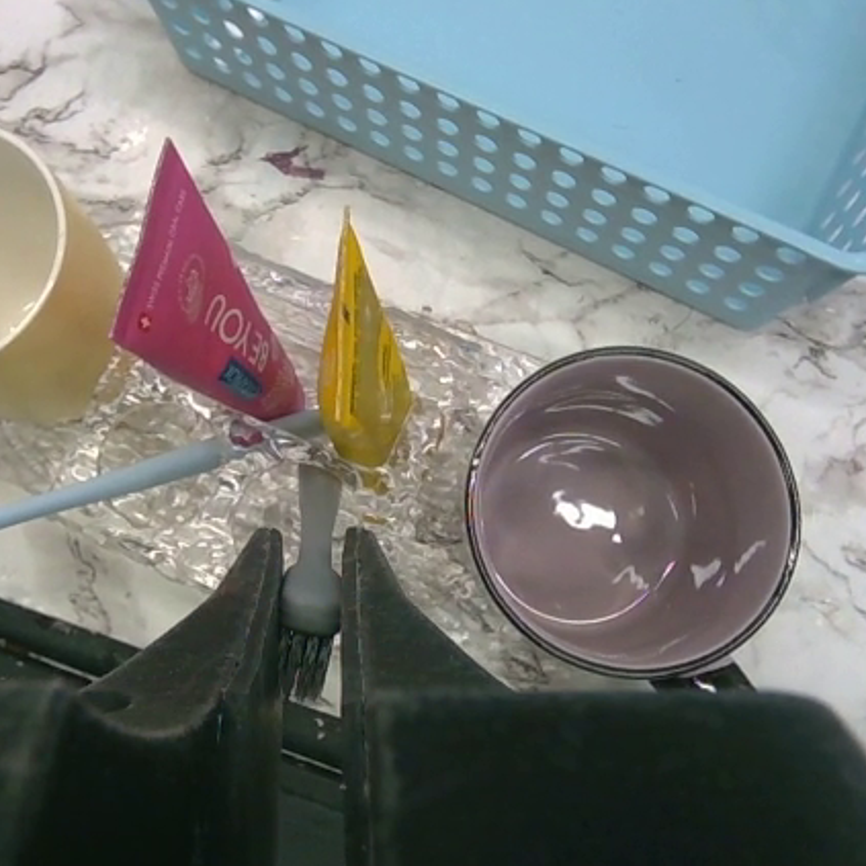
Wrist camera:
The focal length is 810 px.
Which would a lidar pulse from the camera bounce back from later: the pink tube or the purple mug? the purple mug
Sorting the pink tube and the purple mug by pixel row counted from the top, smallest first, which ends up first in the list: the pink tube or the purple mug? the pink tube
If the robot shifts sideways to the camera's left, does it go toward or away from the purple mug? away from
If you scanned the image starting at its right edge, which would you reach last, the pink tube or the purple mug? the pink tube
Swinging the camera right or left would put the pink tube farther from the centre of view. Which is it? right
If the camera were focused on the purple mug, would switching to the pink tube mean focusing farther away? no
